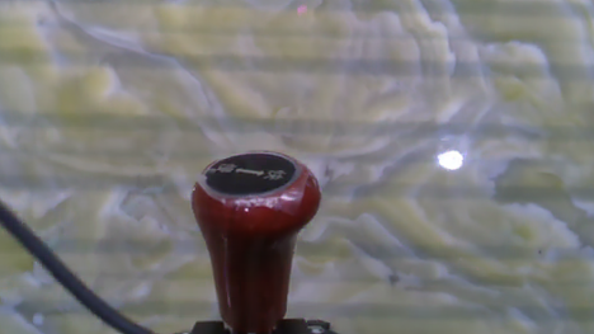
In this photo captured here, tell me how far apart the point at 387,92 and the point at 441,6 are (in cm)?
6.4

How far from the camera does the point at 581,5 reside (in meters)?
0.39

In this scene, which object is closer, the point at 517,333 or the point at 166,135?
the point at 166,135

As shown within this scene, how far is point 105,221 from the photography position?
0.36 metres

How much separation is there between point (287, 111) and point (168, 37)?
0.291 ft

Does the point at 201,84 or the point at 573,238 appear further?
the point at 573,238

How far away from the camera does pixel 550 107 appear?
1.268ft

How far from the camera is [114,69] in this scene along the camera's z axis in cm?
35.5

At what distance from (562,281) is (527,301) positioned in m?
0.03

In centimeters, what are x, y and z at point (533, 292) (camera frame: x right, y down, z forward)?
(15.6, 8.3, 39.1)

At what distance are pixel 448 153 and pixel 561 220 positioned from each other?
8.8cm

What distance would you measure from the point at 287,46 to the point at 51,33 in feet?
0.48

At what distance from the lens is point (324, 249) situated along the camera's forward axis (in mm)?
375

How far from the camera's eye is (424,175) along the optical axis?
1.245 feet

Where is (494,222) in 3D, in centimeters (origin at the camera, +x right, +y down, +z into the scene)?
(12.9, 3.7, 38.6)

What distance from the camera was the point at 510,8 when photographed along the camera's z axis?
1.250ft

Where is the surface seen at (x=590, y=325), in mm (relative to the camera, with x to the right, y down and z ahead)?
(195, 106, 396)

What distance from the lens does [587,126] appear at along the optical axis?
1.278 feet

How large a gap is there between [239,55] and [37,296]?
20.0 centimetres

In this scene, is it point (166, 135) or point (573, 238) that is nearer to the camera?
point (166, 135)

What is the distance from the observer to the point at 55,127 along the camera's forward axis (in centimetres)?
35.3
